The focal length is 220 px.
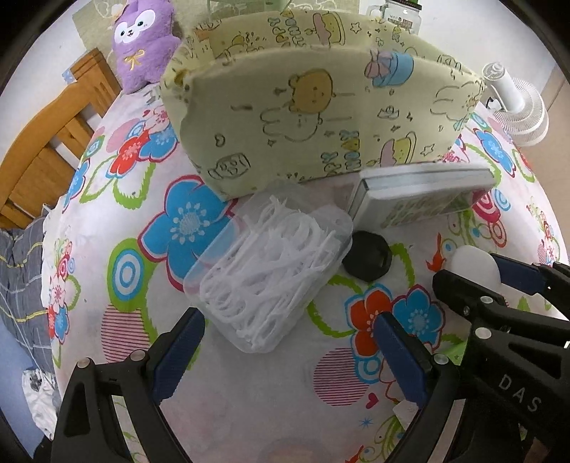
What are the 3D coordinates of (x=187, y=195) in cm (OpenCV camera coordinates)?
(-7.8, -4.2, 15.5)

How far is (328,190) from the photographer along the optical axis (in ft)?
0.486

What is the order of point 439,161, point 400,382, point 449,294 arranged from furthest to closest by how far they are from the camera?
point 439,161
point 449,294
point 400,382

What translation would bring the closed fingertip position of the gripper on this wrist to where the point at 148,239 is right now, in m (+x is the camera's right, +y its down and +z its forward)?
(-0.107, -0.042, 0.013)

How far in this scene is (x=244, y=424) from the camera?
0.329ft

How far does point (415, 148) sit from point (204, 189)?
163 millimetres

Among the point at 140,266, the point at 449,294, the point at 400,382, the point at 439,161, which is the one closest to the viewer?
the point at 400,382

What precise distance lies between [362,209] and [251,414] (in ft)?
0.444

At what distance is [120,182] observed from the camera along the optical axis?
0.552 ft

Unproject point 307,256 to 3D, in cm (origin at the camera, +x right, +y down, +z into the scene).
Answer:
(1.0, 0.4, 11.2)

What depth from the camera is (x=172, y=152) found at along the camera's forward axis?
0.571ft

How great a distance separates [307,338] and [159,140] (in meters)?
0.234

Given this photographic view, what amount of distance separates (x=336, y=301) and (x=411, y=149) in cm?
12.2

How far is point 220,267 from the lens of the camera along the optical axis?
0.116 metres

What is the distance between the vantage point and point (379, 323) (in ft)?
0.335

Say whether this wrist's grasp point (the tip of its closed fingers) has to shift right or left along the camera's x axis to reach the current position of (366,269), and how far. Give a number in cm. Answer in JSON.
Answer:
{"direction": "right", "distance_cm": 4.8}

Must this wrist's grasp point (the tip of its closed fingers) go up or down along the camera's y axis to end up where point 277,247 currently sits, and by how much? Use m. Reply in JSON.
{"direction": "up", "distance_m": 0.036}

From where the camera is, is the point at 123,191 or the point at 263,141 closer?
the point at 263,141

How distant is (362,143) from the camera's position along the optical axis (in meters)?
0.117

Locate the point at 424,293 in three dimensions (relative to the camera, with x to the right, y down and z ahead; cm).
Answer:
(8.9, 2.9, 12.1)

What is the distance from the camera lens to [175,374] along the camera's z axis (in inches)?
2.84

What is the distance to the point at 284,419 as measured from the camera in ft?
0.331

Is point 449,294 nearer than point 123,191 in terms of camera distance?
Yes

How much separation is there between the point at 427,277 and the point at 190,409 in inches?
7.04

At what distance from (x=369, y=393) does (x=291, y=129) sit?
15.3 centimetres

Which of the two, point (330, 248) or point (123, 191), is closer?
point (330, 248)

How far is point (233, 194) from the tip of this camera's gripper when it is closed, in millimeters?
80
